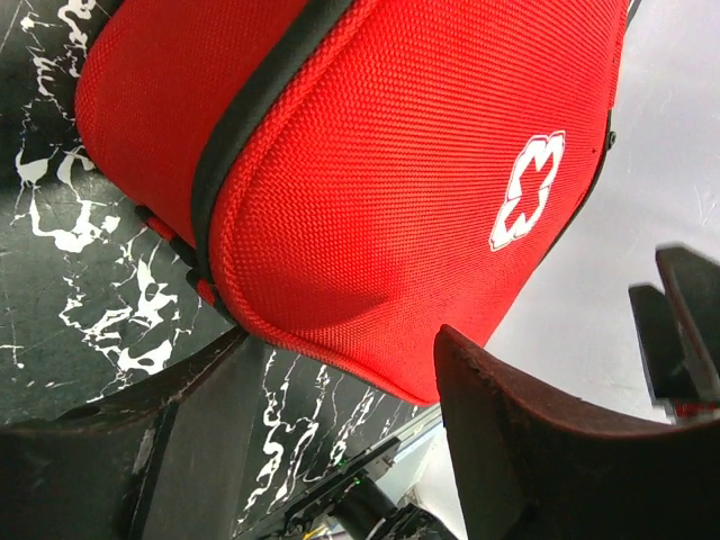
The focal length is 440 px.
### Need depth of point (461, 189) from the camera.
5.9 inches

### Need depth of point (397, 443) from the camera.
23.6 inches

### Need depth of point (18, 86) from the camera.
5.3 inches

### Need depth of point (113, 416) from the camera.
2.6 inches

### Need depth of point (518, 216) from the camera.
7.8 inches

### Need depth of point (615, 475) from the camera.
1.9 inches

